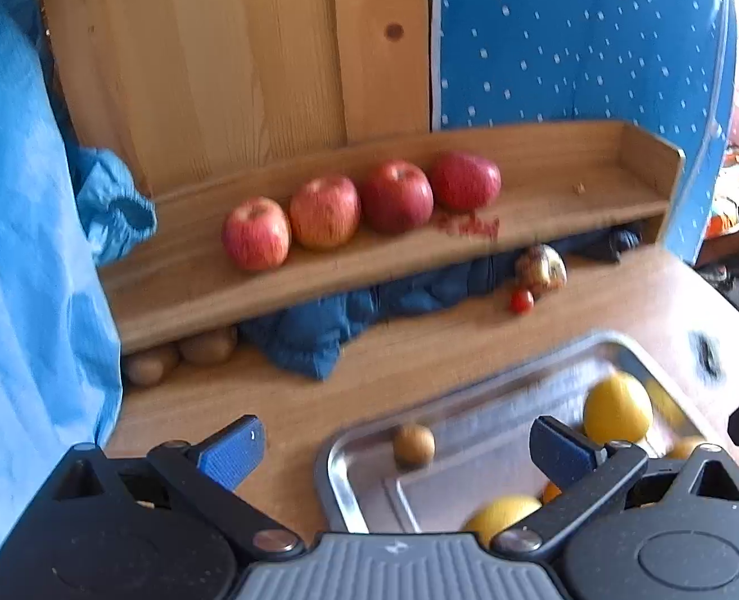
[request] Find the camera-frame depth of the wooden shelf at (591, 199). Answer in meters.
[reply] Roughly 0.426 m.
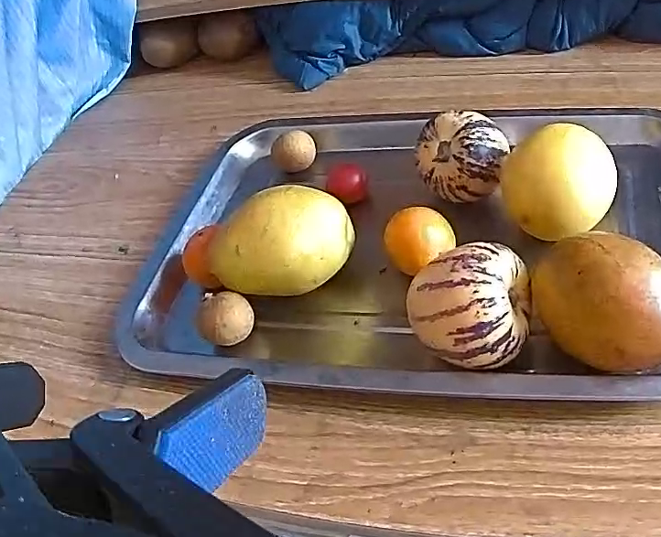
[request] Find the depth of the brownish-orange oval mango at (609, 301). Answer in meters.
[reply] Roughly 0.242 m.
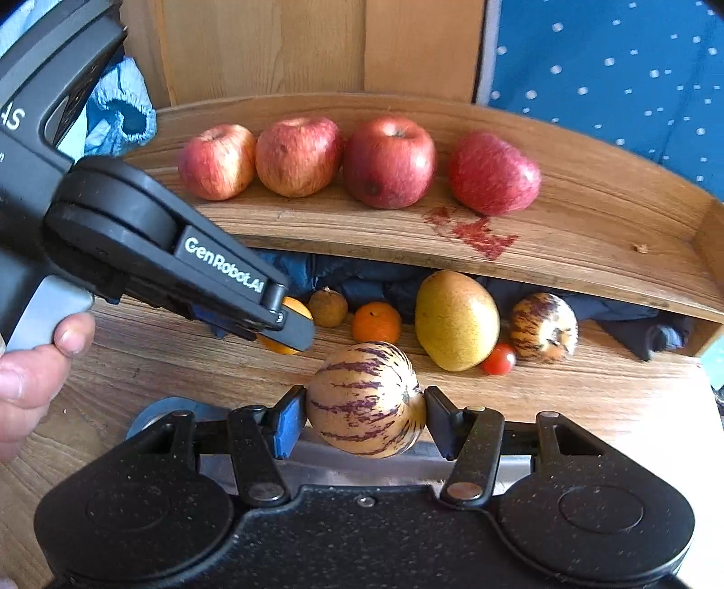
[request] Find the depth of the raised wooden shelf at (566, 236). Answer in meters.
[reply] Roughly 0.226 m.
